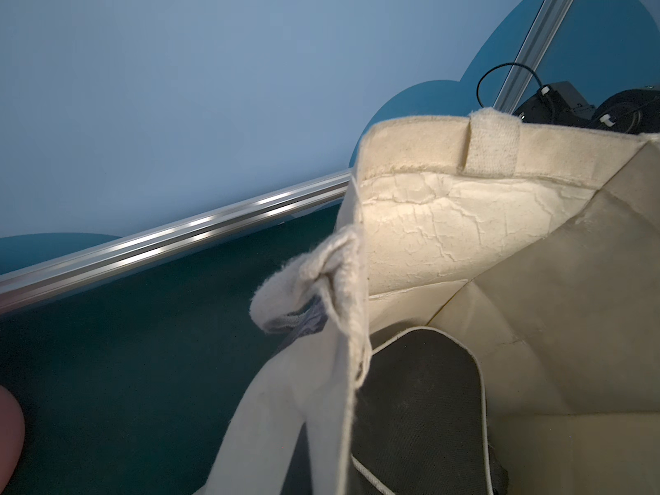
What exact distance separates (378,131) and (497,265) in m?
0.165

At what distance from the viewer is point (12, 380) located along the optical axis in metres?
0.295

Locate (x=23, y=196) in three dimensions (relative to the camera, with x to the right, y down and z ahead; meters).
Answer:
(-0.351, -0.055, 0.305)

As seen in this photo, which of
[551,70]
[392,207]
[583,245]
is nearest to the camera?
[392,207]

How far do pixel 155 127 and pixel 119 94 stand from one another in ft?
0.147

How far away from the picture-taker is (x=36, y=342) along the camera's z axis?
0.323 m

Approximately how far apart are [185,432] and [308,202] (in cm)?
35.5

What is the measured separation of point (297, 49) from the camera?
0.374m

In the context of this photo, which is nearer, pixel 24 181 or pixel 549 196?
pixel 549 196

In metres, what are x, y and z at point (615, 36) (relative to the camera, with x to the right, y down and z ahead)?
(0.486, -0.337, 0.515)

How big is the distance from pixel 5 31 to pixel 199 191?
22.1 cm

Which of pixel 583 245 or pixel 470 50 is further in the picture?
pixel 470 50

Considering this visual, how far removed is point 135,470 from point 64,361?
0.159 metres

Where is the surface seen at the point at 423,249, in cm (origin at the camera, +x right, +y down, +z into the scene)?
(6.3, 0.2, 19.0)

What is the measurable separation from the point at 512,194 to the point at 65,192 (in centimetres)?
45.6

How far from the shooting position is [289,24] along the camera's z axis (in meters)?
0.352

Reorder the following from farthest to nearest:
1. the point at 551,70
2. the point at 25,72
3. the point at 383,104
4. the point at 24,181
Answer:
the point at 551,70, the point at 383,104, the point at 24,181, the point at 25,72

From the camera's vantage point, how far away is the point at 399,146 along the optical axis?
0.138 m

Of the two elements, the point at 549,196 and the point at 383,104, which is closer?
the point at 549,196

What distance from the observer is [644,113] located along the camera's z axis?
0.299m

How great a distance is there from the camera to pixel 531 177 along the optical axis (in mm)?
164

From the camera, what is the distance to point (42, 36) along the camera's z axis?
0.811 ft

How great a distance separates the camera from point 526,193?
170 mm
